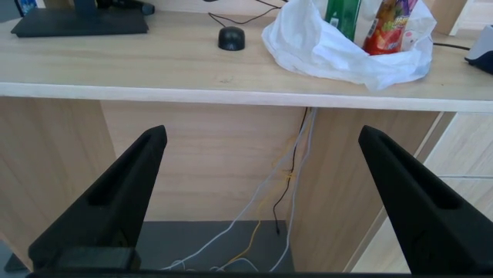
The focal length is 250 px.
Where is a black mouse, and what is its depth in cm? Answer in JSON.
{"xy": [232, 34], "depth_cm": 45.9}
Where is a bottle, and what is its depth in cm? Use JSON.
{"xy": [341, 22], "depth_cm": 44.5}
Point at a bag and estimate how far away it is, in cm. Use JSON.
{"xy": [326, 55], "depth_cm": 31.1}
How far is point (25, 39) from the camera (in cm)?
44.1
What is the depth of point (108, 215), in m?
0.07
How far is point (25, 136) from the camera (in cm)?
55.4
